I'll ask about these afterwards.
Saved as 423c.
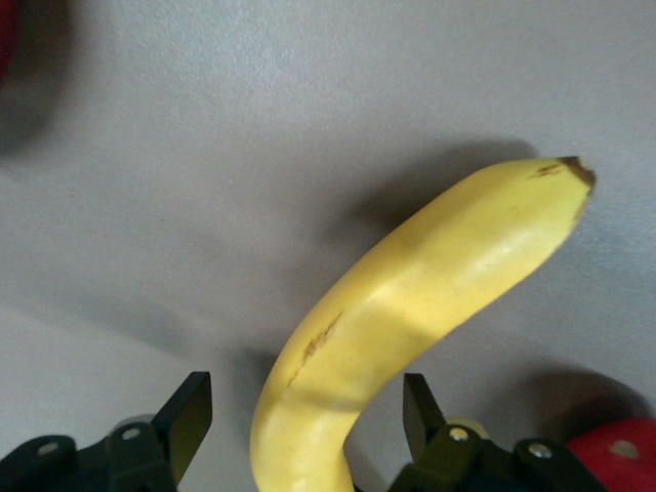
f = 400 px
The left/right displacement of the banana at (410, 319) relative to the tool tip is 35mm to the right.
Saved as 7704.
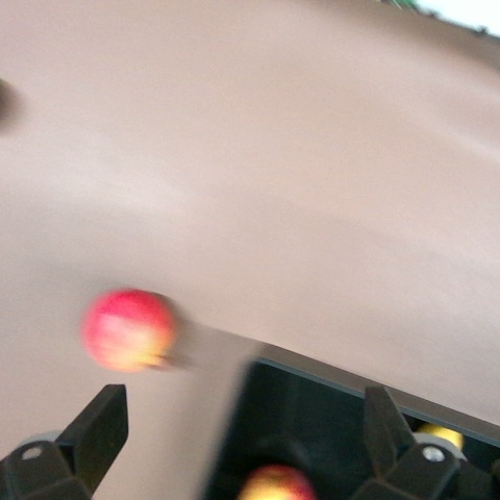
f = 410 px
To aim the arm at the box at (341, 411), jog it 83mm to the right and 125mm down.
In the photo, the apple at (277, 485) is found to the right of the gripper.
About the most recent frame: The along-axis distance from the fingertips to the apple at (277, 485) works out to 191mm.
